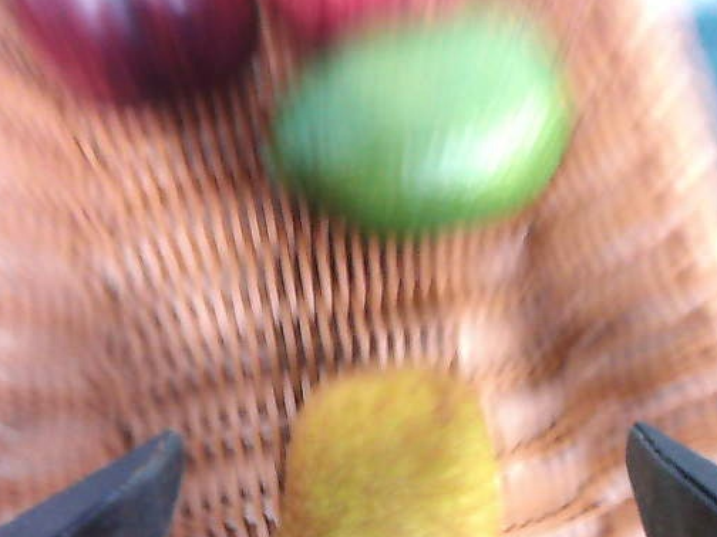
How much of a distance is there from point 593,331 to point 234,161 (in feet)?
0.399

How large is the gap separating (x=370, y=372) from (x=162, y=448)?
5.3cm

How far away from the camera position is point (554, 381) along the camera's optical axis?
0.196 m

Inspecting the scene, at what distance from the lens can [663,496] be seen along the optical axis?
10.2 centimetres

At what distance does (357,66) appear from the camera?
0.160 meters

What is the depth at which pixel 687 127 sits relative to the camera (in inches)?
6.17

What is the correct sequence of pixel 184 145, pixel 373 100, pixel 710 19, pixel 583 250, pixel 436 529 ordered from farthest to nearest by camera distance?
pixel 710 19
pixel 184 145
pixel 583 250
pixel 373 100
pixel 436 529

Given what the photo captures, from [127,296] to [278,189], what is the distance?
0.055 m

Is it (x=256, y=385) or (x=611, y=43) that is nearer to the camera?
(x=611, y=43)

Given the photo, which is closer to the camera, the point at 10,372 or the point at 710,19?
the point at 10,372

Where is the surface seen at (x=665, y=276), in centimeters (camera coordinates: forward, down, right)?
(16.1, 0.2, 7.8)

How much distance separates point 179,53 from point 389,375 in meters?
0.099

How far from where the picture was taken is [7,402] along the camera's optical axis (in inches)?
6.19

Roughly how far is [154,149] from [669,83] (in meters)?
0.149

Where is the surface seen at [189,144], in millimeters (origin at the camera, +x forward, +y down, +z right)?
(208, -39, -52)

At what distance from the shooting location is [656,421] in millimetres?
166

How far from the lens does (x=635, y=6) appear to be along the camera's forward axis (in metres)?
0.164

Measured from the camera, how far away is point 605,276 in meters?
0.178

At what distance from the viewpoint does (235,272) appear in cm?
20.0

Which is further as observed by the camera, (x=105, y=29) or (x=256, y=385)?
(x=256, y=385)

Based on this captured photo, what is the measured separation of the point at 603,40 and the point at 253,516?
16.3cm

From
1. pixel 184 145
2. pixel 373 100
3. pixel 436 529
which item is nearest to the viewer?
pixel 436 529

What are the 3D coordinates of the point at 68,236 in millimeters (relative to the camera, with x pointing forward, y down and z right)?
(189, -9, -81)
